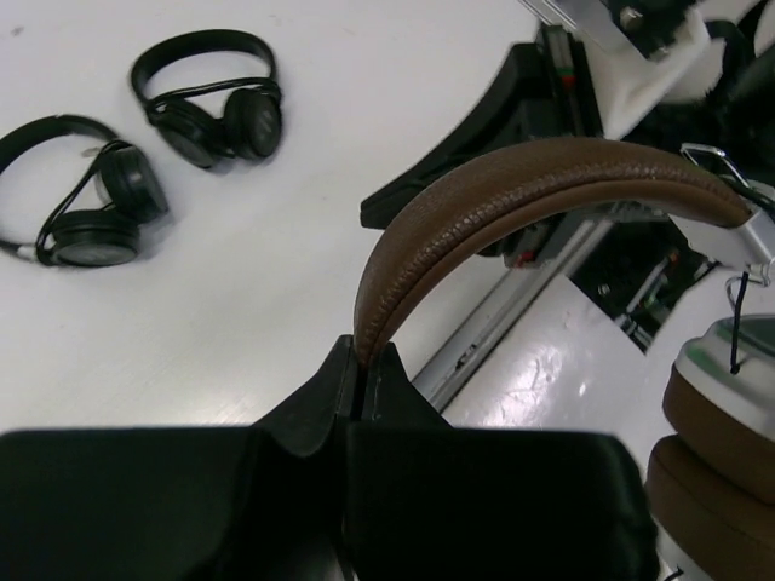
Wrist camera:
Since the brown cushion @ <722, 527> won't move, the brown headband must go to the right in the image to meet it.
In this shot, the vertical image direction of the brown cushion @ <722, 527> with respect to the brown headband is down.
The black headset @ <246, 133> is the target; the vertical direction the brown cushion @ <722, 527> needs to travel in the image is up.
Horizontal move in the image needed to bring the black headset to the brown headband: right.
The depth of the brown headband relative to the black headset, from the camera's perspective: closer.
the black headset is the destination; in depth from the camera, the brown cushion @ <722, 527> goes farther
